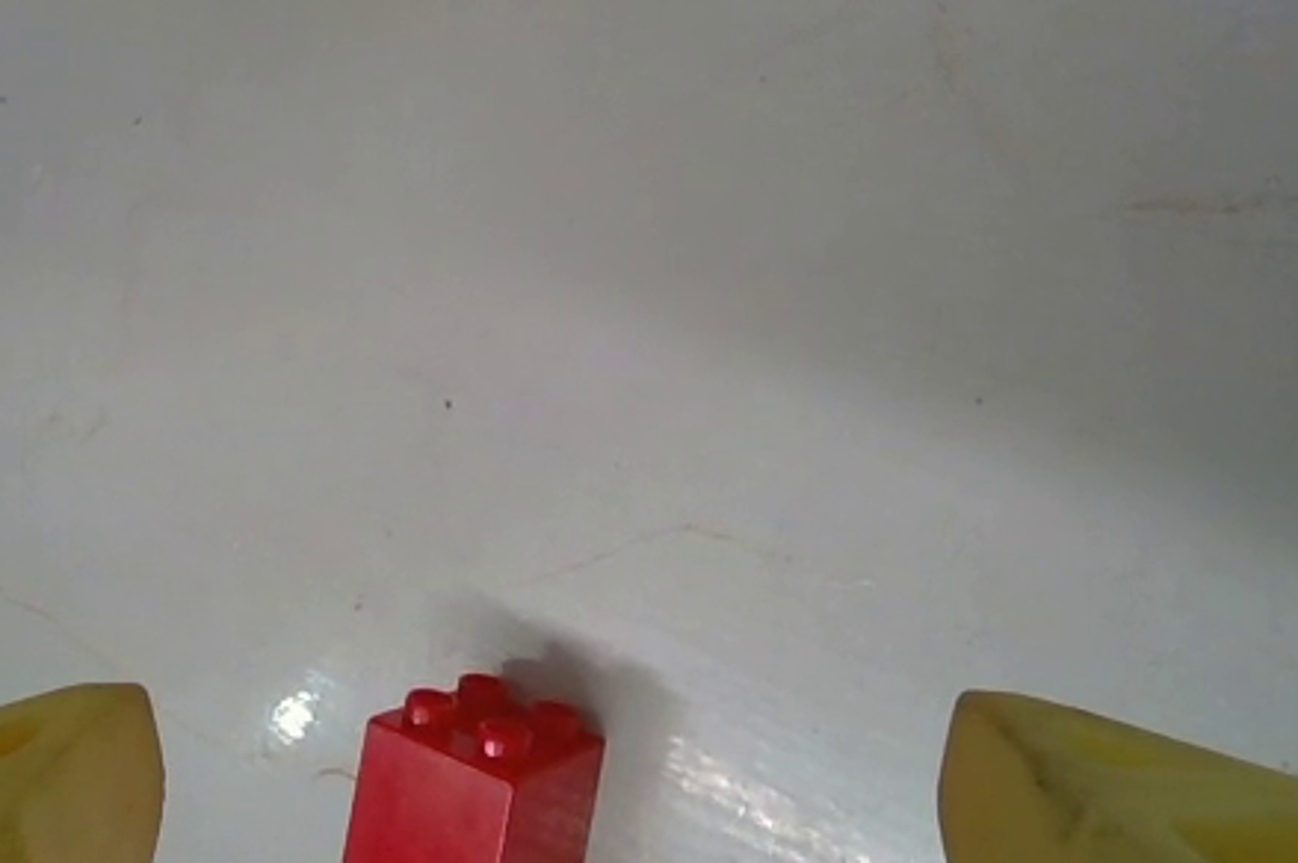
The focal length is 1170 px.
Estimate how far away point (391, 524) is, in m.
0.242
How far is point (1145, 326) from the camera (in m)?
0.172
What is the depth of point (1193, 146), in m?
0.171
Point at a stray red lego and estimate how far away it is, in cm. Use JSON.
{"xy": [471, 811], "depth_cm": 19.0}
